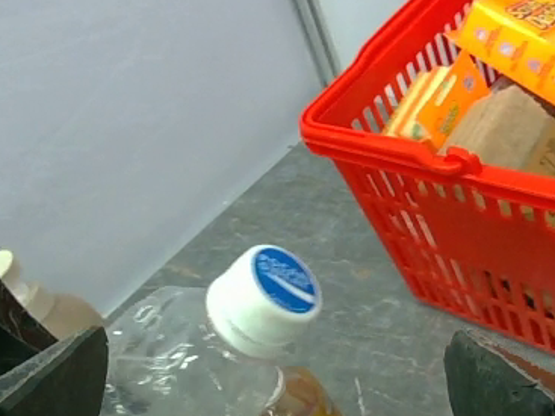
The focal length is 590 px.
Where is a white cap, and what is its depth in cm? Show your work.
Position in the image: (260, 306)
Opposite edges: (225, 340), (302, 263)
Size in pixels = sqrt((302 - 225)^2 + (340 - 263)^2) = 109 px
Real size ≈ 3.4 cm
Distance from the camera = focal length * real size / size in pixels = 590 * 3.4 / 109 = 18.4 cm
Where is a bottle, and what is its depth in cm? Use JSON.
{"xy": [65, 315], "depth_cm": 60.3}
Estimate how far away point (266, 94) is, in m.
0.90
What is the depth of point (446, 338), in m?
0.56
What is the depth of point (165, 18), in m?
0.76
